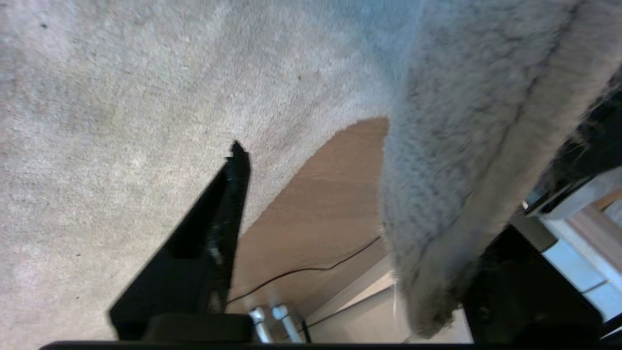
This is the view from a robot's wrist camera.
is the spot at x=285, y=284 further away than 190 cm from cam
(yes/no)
No.

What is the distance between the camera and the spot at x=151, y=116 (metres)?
Roughly 0.26 m.

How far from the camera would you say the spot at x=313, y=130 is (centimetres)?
Roughly 39 cm.

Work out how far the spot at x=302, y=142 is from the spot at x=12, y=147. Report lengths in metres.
Roughly 0.27 m.

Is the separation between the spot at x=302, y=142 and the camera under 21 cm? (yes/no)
No.

